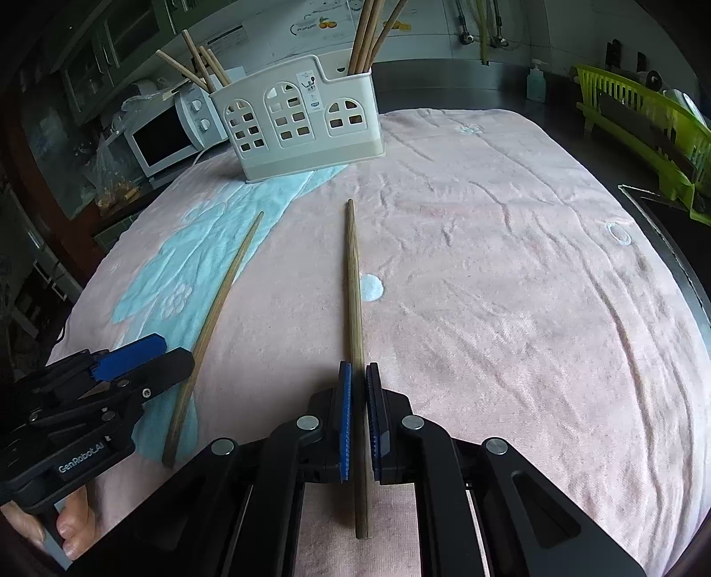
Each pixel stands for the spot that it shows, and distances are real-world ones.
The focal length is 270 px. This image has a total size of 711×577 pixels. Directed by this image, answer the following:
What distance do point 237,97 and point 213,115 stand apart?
584mm

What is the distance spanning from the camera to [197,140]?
0.664m

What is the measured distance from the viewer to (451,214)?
0.655ft

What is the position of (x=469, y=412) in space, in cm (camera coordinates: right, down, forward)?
(5.3, 5.1, 11.1)

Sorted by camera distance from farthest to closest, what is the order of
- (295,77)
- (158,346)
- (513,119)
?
(513,119) > (295,77) > (158,346)

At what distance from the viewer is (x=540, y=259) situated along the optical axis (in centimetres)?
15.5

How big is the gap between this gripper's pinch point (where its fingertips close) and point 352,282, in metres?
0.066

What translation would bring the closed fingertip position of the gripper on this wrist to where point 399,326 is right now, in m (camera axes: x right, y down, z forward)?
(0.023, -0.023, 0.019)

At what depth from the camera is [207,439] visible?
12.7 cm

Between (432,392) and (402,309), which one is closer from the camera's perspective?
(432,392)

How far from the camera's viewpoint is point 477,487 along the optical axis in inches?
2.38

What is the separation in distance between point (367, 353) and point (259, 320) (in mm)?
77

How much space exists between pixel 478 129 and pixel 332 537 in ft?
1.574

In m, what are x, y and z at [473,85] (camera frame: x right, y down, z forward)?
(0.446, -0.814, 0.711)

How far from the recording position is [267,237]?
0.234m

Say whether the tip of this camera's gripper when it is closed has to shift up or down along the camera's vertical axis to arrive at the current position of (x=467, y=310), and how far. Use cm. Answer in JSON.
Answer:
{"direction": "up", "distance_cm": 3.2}

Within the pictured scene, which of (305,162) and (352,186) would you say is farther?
(305,162)

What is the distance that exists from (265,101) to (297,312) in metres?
0.256

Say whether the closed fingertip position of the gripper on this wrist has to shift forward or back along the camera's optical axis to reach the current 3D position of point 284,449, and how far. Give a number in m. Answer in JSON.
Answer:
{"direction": "back", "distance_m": 0.064}

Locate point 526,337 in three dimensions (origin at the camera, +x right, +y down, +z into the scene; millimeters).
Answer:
(93, 19, 126)

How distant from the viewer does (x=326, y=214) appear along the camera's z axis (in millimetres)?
234

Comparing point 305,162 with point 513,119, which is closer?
point 305,162

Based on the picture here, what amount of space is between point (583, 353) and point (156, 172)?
1234 millimetres

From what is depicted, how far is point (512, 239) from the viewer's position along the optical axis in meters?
0.171

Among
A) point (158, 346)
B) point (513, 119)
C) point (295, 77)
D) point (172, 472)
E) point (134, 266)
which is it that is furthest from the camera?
point (513, 119)

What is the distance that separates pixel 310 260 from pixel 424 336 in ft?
0.337

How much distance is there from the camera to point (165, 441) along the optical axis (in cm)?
12.8
